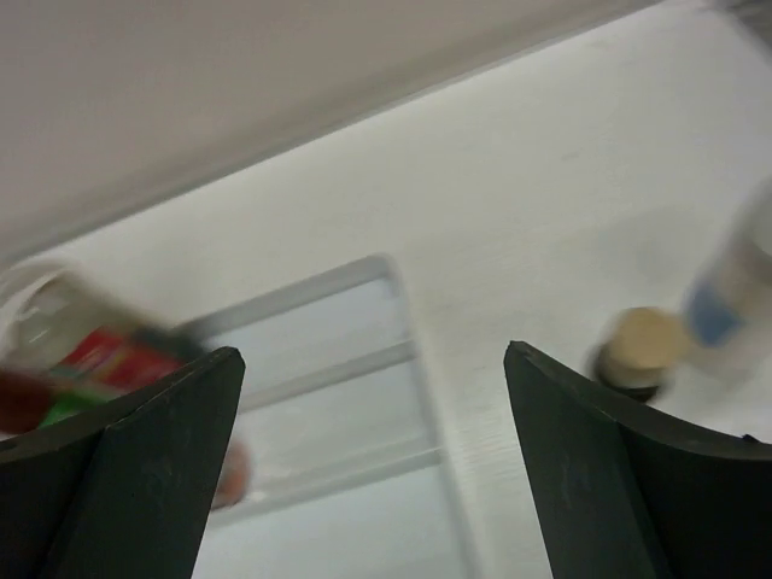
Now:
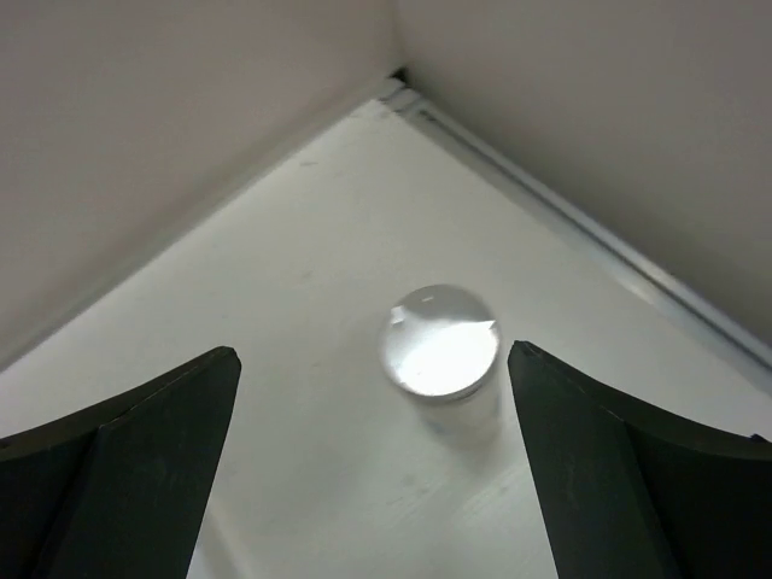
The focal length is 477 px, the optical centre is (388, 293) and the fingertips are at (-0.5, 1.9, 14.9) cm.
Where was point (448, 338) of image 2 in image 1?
out of view
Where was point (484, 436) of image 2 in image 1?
[745, 366]
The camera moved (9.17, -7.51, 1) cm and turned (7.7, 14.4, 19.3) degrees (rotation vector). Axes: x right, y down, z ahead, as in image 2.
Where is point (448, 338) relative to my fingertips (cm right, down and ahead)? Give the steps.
Same point in image 1: out of view, so can't triangulate
Estimated depth ≈ 22.6 cm
Right of the camera = (x − centre x) × depth ÷ focal length = (448 − 388) × 22.6 ÷ 477 = 2.8 cm
Down from the camera = (y − centre y) × depth ÷ focal length = (338 − 293) × 22.6 ÷ 477 = 2.1 cm
Offset = (right, down, depth) − fingertips = (2.8, 2.1, 22.6) − (-0.5, 1.9, 14.9) = (3.3, 0.2, 7.7) cm
Between the fingers? no
